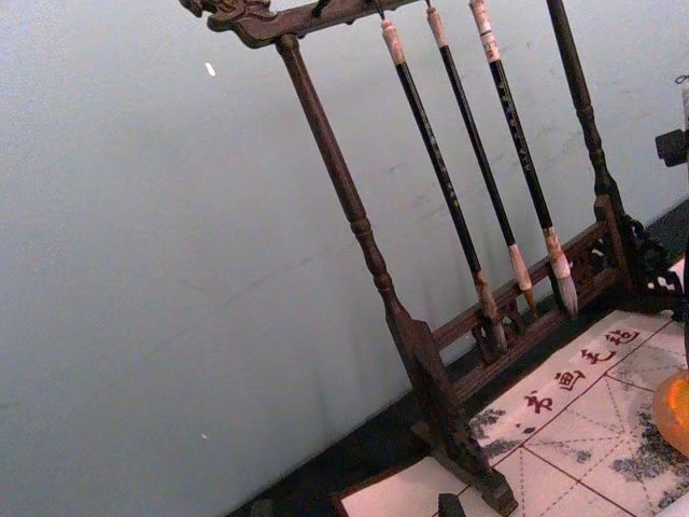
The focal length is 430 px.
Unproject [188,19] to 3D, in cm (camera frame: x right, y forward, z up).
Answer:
(-11.7, 31.3, 17.3)

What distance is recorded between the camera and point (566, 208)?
0.460m

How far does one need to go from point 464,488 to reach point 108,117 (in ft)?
1.142

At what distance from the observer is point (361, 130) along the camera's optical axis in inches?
14.63

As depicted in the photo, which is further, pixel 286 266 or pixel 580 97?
pixel 286 266

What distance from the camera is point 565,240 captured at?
46.7 cm

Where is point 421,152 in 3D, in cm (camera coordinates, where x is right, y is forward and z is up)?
(7.0, 39.4, 9.3)

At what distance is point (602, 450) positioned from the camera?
23.7 centimetres

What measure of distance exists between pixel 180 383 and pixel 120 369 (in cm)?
5.0

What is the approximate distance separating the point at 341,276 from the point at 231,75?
0.192 metres

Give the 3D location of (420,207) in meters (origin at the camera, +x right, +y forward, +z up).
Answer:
(0.071, 0.406, 0.043)

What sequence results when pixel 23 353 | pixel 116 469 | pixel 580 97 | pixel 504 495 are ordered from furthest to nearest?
1. pixel 116 469
2. pixel 23 353
3. pixel 580 97
4. pixel 504 495

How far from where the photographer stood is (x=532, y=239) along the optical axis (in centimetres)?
45.2

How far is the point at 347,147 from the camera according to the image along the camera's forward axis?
0.371 meters

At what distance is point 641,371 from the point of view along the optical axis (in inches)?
10.49

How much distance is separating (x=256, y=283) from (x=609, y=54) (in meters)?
0.429

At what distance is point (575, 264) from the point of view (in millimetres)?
320

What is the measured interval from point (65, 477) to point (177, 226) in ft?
0.758

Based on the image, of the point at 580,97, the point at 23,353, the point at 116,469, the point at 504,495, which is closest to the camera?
the point at 504,495

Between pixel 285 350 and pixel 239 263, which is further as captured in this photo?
pixel 285 350

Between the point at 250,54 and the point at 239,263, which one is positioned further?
the point at 239,263

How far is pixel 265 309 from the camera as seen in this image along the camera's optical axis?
1.237ft
